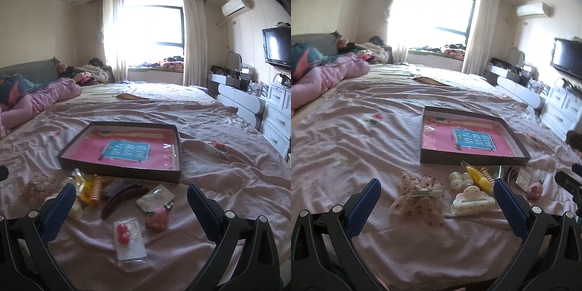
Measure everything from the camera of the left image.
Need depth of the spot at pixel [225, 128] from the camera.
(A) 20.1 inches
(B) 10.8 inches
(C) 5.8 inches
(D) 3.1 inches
(A) 20.1 inches
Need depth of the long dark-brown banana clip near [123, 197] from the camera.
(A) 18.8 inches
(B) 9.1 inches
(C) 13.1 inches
(B) 9.1 inches
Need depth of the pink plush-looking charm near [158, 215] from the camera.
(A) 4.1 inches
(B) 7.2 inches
(B) 7.2 inches
